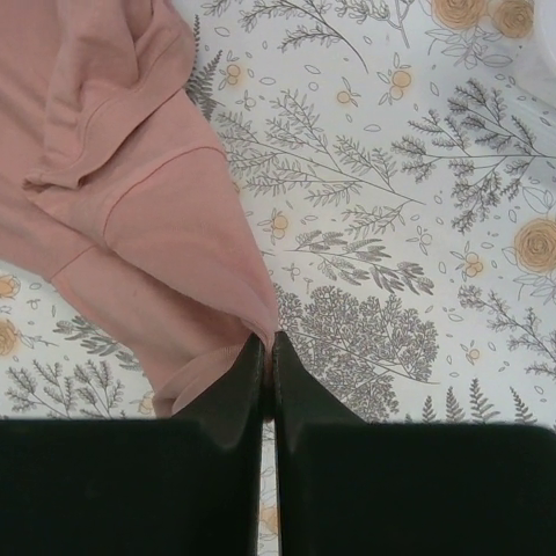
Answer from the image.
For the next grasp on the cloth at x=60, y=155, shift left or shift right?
Confirmed: left.
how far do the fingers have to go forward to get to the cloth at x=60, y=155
Approximately 15.9 cm.
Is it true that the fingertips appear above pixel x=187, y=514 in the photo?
Yes.
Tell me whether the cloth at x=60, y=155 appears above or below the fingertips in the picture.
The cloth at x=60, y=155 appears above the fingertips in the picture.
